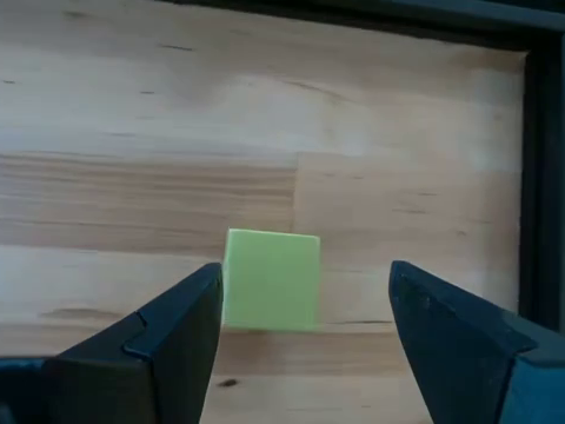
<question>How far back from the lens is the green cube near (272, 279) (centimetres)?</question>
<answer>12.0 centimetres</answer>
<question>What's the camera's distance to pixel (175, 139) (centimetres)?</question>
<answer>14.7 centimetres</answer>
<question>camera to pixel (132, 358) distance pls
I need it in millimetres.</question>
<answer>58 millimetres</answer>
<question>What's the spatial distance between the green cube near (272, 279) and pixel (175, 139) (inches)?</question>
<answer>2.6 inches</answer>
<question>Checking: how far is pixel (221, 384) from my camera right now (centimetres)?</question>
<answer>14.5 centimetres</answer>
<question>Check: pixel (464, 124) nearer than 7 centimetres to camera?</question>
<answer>No</answer>
